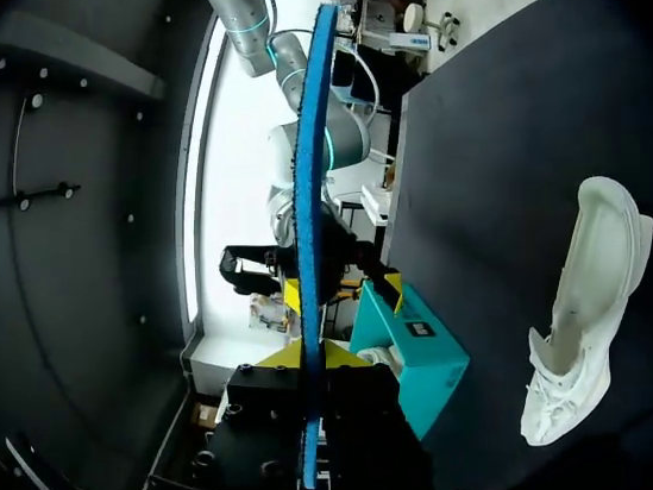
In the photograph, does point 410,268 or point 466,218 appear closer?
point 466,218

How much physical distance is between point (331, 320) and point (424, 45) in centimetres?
367.2

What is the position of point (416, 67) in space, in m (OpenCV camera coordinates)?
(1.099, -2.096, 2.288)

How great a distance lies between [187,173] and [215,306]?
1.97 meters

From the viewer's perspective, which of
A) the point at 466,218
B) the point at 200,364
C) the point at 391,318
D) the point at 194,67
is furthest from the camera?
the point at 200,364

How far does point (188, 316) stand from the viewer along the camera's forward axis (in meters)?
2.92

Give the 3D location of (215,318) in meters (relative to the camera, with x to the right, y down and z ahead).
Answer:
(-1.684, 1.125, 3.471)

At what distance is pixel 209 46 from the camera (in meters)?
2.15

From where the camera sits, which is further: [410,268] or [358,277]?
[358,277]

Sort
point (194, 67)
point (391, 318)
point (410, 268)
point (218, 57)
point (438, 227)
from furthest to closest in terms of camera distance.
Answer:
point (218, 57) > point (194, 67) > point (410, 268) > point (438, 227) > point (391, 318)

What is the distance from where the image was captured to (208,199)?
118.44 inches

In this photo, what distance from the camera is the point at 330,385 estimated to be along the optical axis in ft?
0.26

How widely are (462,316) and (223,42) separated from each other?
3.88 m

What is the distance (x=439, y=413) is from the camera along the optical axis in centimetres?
40.7

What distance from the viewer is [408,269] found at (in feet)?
2.40

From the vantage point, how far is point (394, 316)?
20.24 inches

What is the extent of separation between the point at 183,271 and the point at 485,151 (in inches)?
128.36

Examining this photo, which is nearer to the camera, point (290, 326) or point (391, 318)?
point (391, 318)

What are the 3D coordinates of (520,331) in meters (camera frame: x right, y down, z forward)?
(0.288, 0.126, 0.273)

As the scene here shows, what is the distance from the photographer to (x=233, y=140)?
2.83m

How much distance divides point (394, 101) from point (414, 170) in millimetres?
1445

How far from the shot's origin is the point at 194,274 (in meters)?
3.00

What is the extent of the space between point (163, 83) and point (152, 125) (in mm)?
565
